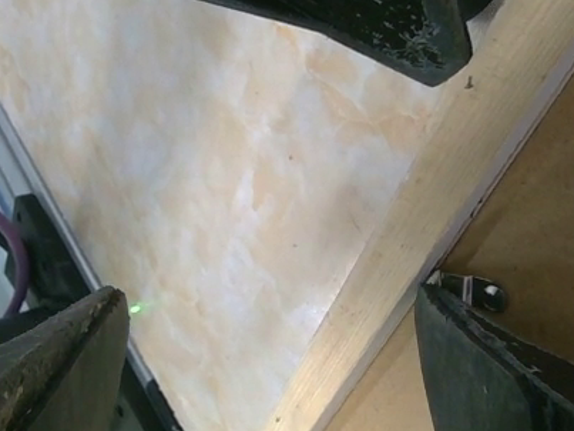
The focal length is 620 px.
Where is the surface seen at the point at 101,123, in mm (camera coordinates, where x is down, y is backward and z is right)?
(-43, -290, -87)

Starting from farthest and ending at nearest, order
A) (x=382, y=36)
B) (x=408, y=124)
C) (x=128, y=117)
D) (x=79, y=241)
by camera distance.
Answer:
1. (x=79, y=241)
2. (x=128, y=117)
3. (x=408, y=124)
4. (x=382, y=36)

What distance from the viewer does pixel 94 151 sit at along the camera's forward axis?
11.87 inches

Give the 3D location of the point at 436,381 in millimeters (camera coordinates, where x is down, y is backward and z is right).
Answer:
(36, -135, 33)

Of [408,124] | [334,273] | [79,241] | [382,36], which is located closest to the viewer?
[382,36]

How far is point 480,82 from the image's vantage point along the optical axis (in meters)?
0.12

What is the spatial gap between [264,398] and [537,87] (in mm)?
163

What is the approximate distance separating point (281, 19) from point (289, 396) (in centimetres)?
11.7

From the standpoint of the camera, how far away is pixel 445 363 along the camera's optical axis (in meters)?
0.13

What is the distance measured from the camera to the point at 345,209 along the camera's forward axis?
0.18m

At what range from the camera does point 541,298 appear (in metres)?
0.13

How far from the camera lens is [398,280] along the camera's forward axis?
14.7 centimetres

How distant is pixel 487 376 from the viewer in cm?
10.1

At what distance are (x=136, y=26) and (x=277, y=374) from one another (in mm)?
148

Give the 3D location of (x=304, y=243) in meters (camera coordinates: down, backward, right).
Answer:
(0.009, -0.198, 0.005)

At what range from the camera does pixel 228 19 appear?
8.01 inches

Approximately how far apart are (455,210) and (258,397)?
5.33 inches

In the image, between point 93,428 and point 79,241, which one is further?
point 79,241

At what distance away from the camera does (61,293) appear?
345 mm

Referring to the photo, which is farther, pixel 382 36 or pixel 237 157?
pixel 237 157

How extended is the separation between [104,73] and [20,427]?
8.50 inches

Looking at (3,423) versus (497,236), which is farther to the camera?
(497,236)
